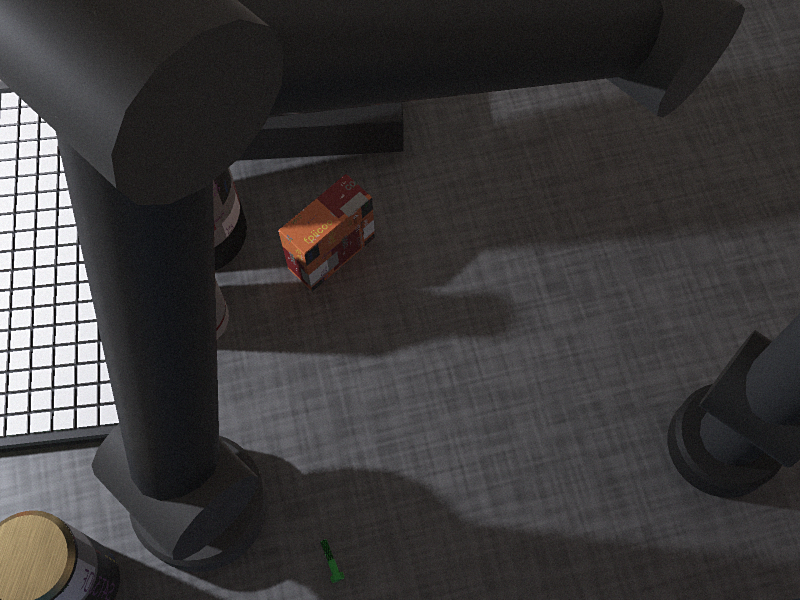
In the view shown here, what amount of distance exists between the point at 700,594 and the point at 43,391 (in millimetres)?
554

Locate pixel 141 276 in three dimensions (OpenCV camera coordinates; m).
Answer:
(-0.115, -0.010, 0.443)

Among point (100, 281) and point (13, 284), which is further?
point (13, 284)

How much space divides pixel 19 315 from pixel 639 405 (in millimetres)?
534

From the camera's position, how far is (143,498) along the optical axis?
0.68 m

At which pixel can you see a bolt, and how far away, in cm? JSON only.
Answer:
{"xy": [331, 563], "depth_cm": 78.0}

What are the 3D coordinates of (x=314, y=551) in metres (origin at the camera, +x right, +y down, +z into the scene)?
(-0.068, 0.200, 0.791)

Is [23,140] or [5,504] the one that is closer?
[5,504]

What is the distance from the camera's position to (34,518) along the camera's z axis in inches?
26.83

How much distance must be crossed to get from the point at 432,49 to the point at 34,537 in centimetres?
44.5

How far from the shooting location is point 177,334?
49.3 centimetres

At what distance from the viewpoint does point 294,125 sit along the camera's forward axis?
890mm

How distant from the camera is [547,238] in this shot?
0.90m

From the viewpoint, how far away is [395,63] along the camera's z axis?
43.0 cm

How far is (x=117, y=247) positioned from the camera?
0.42 meters

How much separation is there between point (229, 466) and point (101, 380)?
0.658ft

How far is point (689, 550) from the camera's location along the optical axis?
2.588ft

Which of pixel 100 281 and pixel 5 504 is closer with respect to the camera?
pixel 100 281
